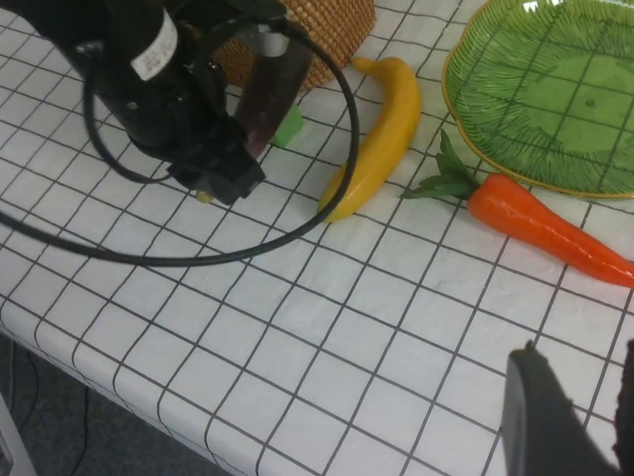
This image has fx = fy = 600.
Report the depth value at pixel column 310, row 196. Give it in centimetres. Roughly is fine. Approximately 54 centimeters.
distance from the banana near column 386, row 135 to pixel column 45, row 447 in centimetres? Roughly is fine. Approximately 119 centimeters.
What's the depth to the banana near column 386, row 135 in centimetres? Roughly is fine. Approximately 52 centimeters.
